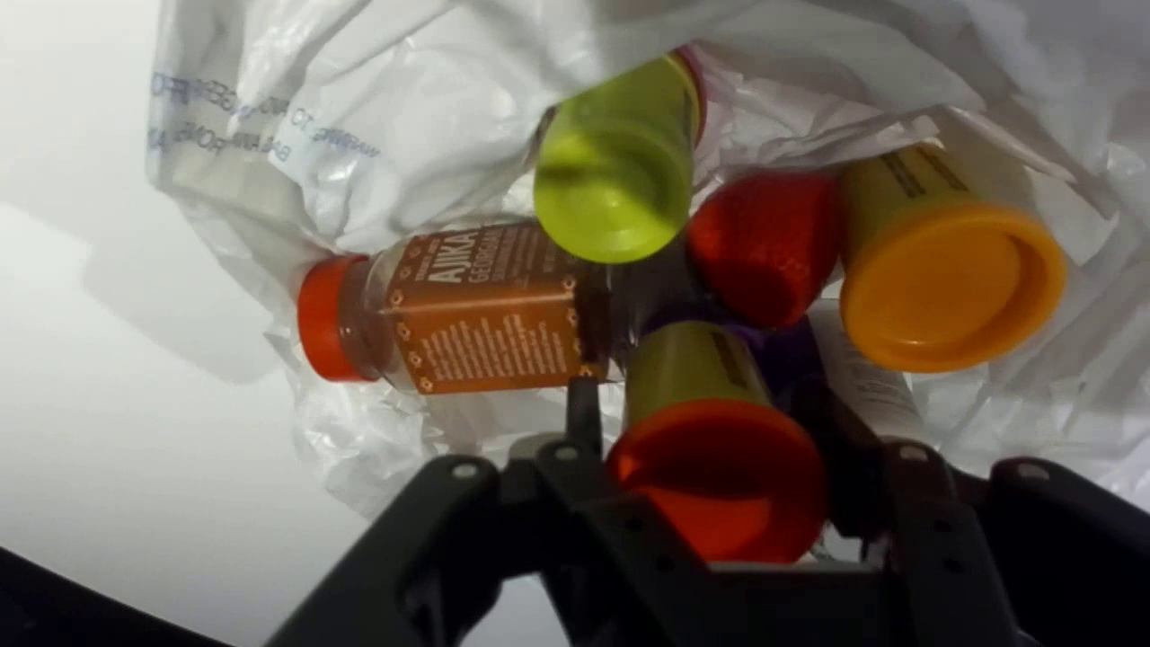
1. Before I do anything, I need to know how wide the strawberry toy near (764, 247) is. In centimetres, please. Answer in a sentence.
The span of the strawberry toy near (764, 247) from edge to edge is 4.1 centimetres.
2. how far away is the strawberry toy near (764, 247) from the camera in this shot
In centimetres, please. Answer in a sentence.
The photo places the strawberry toy near (764, 247) at a depth of 17.8 centimetres.
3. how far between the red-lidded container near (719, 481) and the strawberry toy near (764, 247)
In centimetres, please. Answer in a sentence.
The Euclidean distance from the red-lidded container near (719, 481) to the strawberry toy near (764, 247) measures 6.8 centimetres.
